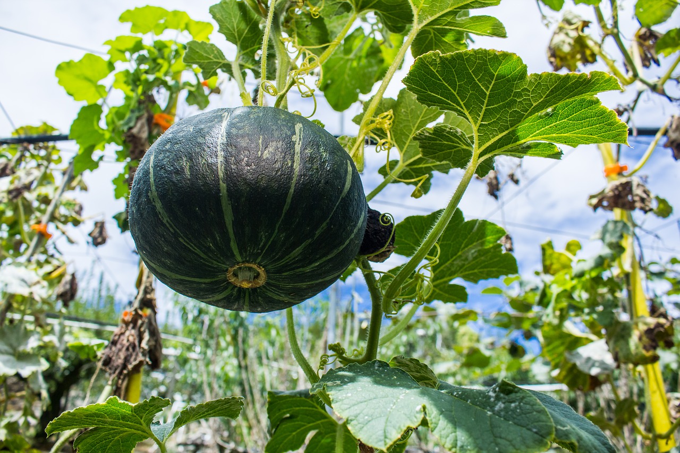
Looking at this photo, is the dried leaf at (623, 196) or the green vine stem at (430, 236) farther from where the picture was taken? the dried leaf
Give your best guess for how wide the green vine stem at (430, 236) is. 0.4 in
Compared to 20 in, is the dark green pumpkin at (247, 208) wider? no
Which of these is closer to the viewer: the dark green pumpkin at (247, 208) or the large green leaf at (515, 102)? the dark green pumpkin
